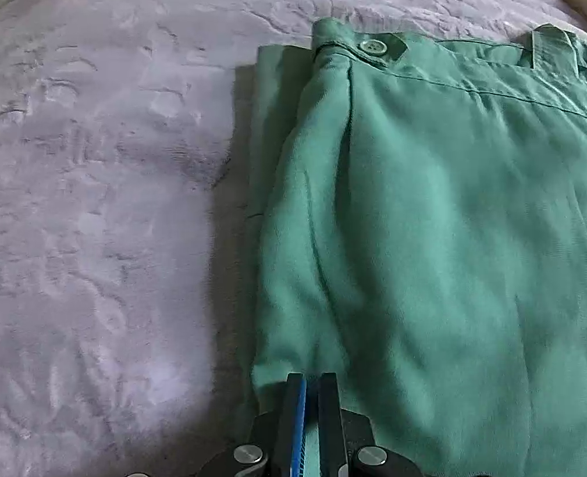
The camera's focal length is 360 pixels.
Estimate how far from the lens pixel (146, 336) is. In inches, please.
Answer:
It's roughly 5.2 in from the lens.
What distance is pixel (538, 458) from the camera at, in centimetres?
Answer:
Close to 10.1 cm.
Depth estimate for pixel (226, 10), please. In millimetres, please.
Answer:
It's roughly 228 mm from the lens.
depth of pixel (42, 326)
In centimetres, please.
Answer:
Approximately 12.7 cm.
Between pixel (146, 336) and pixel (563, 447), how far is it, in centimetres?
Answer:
Best guess: 18.8 cm.
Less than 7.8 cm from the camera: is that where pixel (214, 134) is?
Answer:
No.
